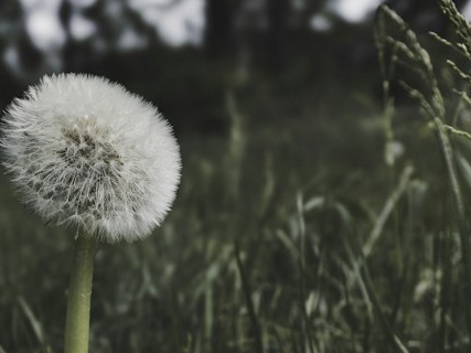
What's the minimum gripper opening that fits around the white dandelion puff seen at <91, 156>?
Options: 0.082m | 0.147m | 0.046m | 0.265m

0.046m

